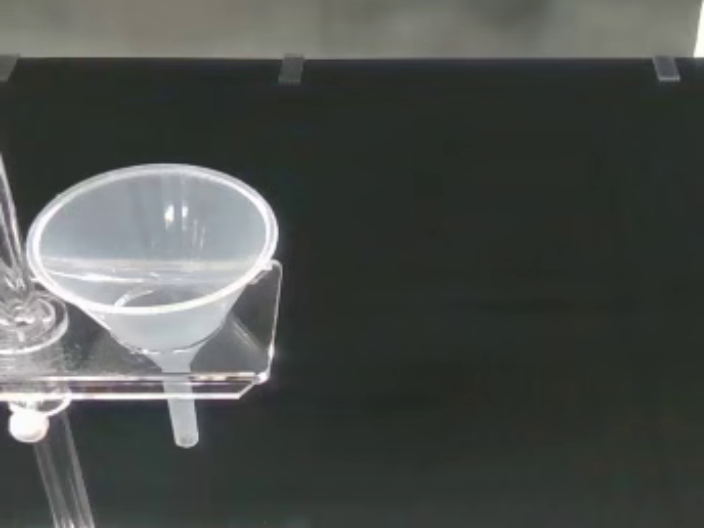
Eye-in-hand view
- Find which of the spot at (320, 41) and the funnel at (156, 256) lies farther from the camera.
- the spot at (320, 41)
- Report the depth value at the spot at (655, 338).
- roughly 76.1 cm
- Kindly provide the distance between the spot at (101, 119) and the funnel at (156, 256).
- roughly 50.9 cm
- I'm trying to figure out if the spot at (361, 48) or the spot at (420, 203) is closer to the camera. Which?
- the spot at (420, 203)
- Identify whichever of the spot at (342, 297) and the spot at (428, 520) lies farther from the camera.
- the spot at (342, 297)
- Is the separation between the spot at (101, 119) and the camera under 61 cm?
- no
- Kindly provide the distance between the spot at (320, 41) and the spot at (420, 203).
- roughly 39.9 cm
